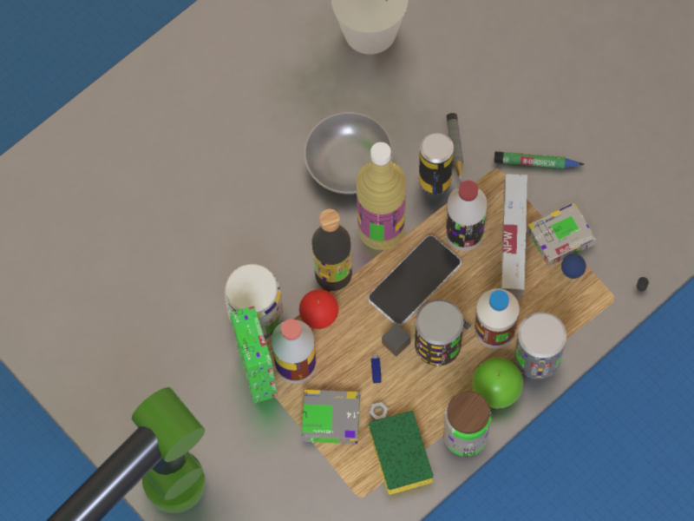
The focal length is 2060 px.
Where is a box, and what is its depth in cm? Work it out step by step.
Pixel: (330, 416)
Opposite edges: (303, 415), (358, 417)
Apparent size = sqrt((358 - 303)^2 + (417 - 415)^2) = 55 px
True size: about 8.6 cm
Distance = focal length * true size / apparent size = 2060 * 8.6 / 55 = 322.1 cm
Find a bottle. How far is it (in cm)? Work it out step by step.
Pixel: (381, 200)
Opposite edges: (356, 196), (405, 196)
Apparent size = 405 - 356 = 49 px
True size: about 7.4 cm
Distance = focal length * true size / apparent size = 2060 * 7.4 / 49 = 311.1 cm
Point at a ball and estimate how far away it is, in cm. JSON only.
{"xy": [573, 266], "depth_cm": 326.0}
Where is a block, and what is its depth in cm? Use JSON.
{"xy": [396, 339], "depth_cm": 322.7}
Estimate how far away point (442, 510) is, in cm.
389.2
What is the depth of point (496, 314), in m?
3.151
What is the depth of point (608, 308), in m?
3.274
